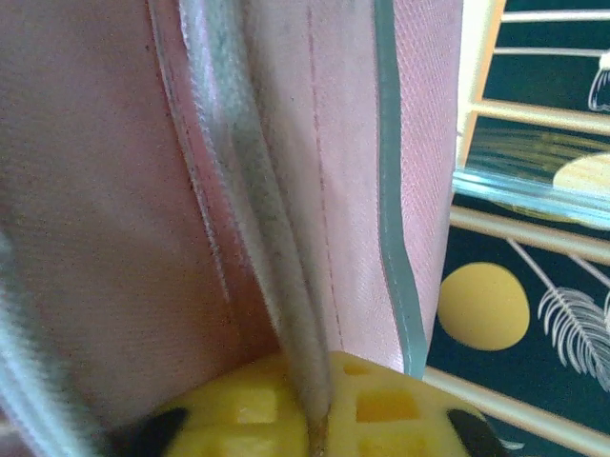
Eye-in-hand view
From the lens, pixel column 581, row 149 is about 24 inches away.
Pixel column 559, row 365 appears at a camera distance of 28 inches.
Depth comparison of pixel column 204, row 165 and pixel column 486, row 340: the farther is pixel column 486, row 340.
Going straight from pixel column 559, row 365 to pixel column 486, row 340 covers 5 inches.
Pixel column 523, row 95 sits 22 inches from the camera.
